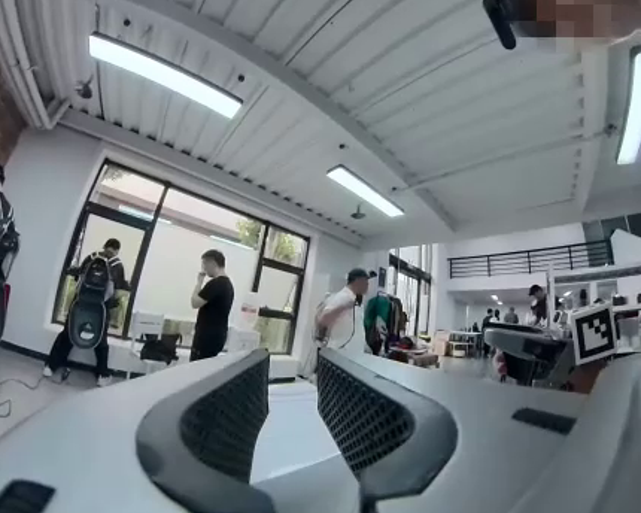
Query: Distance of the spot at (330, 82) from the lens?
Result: 1.543 m or so.
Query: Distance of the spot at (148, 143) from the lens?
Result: 2.262 m or so.
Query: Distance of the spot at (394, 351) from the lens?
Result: 4.469 m or so.
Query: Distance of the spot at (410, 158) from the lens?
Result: 2.376 m or so.
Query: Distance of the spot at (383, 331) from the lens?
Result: 4.750 m or so.
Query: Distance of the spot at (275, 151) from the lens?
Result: 2.498 m or so.
